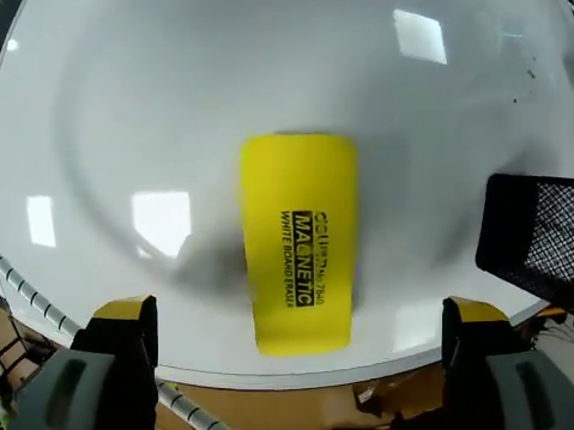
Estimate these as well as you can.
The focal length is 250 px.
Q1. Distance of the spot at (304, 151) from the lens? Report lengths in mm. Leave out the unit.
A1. 103

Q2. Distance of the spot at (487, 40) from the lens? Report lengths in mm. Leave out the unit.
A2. 116

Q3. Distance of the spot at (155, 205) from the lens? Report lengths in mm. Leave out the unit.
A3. 127

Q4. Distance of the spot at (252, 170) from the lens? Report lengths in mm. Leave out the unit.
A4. 105

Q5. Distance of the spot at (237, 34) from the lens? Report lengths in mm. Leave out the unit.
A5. 113

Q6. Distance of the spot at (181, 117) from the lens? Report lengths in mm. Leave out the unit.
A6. 120

